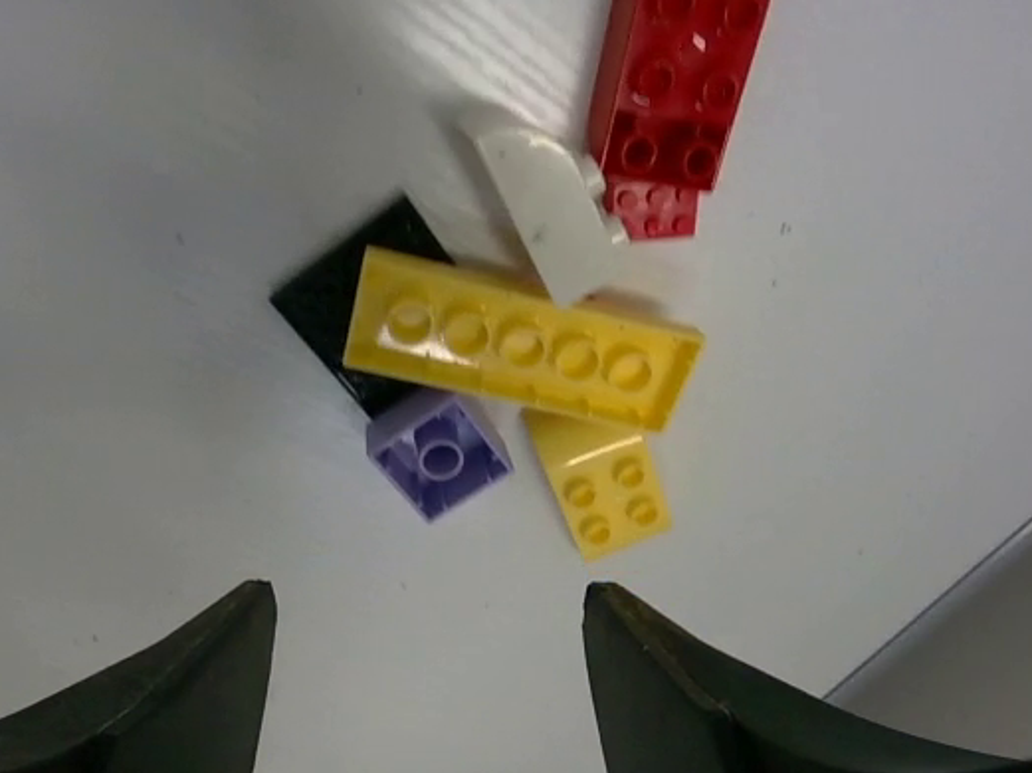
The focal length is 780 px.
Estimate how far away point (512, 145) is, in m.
0.17
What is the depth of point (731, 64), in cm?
18.0
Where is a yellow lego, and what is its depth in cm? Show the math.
Pixel: (436, 326)
Edges: (356, 306), (683, 384)
Size in the image = sqrt((683 - 356)^2 + (384 - 306)^2) = 336 px
Actual size ≈ 9.4 cm
Depth = focal length * actual size / size in the image = 780 * 9.4 / 336 = 21.8 cm
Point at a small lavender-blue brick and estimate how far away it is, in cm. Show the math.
Pixel: (436, 446)
Edges: (406, 399), (465, 498)
Size in the image = sqrt((465 - 406)^2 + (498 - 399)^2) = 115 px
Actual size ≈ 3.4 cm
Depth = focal length * actual size / size in the image = 780 * 3.4 / 115 = 23.1 cm
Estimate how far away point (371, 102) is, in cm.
19.5
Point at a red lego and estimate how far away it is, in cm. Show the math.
Pixel: (674, 68)
Edges: (598, 70), (740, 99)
Size in the image = sqrt((740 - 598)^2 + (99 - 70)^2) = 145 px
Actual size ≈ 3.4 cm
Depth = focal length * actual size / size in the image = 780 * 3.4 / 145 = 18.3 cm
